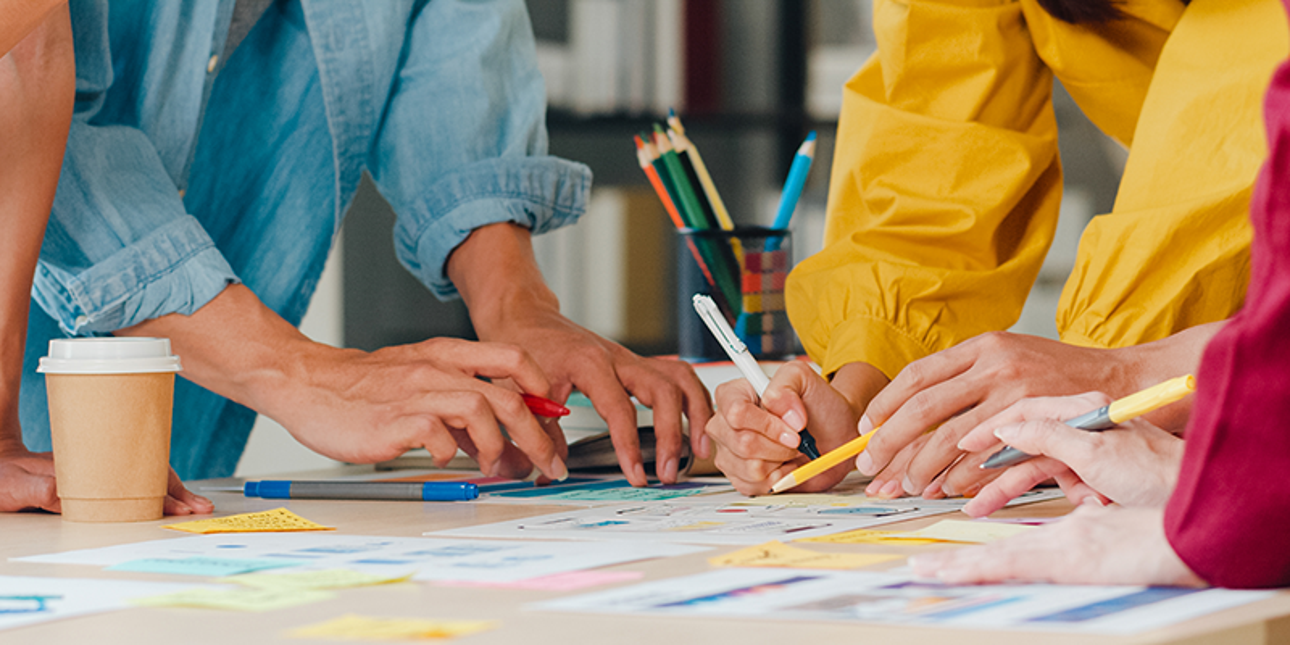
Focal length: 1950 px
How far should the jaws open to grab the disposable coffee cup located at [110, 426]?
6.9 centimeters
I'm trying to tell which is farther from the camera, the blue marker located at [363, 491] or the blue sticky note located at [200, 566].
The blue marker
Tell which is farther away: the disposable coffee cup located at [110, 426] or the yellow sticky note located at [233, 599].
The disposable coffee cup
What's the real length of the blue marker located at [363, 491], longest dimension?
14.8 centimeters
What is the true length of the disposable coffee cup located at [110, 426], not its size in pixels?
10.6 centimeters
